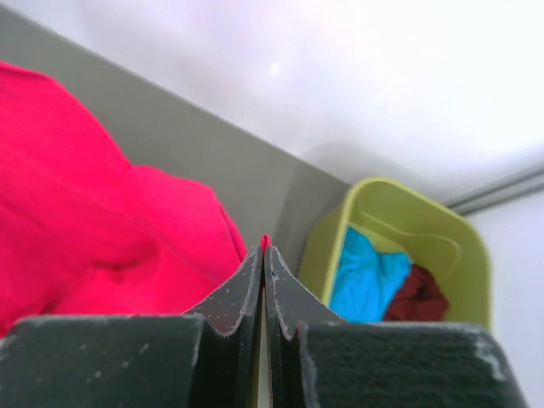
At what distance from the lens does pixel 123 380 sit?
0.03 metres

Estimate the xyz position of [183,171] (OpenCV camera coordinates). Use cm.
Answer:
(-14.9, -6.0, 56.0)

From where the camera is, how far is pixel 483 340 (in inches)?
1.31

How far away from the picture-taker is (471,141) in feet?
1.65

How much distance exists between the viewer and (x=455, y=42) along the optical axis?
385 mm

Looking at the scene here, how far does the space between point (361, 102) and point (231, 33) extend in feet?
0.70

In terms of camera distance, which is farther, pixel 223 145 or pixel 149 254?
pixel 223 145

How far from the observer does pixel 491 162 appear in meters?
0.53

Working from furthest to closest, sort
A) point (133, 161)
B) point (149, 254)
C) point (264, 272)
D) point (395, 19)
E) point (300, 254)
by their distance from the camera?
1. point (300, 254)
2. point (133, 161)
3. point (395, 19)
4. point (149, 254)
5. point (264, 272)

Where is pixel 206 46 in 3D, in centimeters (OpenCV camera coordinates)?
(-9.7, -23.9, 49.3)

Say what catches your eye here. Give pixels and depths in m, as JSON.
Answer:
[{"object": "red shirt", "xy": [86, 204], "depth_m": 0.246}, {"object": "bright blue shirt", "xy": [365, 276], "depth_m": 0.539}, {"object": "maroon shirt", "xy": [416, 294], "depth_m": 0.577}]

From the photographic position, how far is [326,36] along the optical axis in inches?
16.70

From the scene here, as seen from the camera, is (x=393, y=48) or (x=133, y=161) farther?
(x=133, y=161)

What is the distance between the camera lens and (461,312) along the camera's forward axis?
1.763ft

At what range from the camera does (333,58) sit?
44.9 cm

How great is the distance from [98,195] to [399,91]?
40.8 cm

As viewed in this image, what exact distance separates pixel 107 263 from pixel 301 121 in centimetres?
40.9

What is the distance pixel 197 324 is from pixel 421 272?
2.123ft
